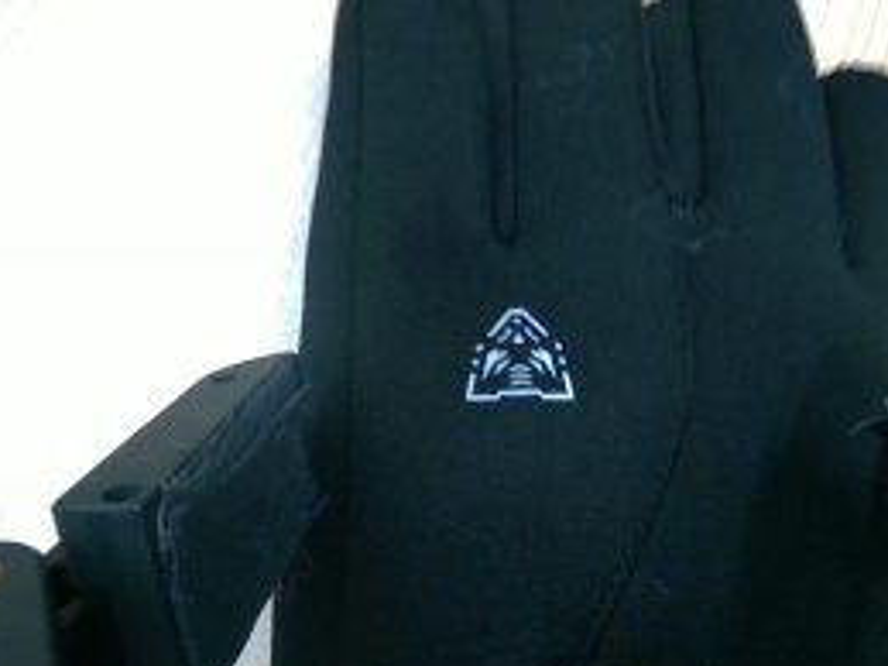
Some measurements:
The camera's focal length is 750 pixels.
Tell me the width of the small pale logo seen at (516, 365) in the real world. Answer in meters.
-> 0.014 meters
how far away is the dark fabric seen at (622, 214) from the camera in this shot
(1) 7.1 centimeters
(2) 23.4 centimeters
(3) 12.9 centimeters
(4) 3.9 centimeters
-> (3) 12.9 centimeters
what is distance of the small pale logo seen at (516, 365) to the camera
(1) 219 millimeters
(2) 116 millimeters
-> (2) 116 millimeters
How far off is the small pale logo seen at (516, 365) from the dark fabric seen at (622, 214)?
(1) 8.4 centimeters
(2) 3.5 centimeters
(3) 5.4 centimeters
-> (2) 3.5 centimeters
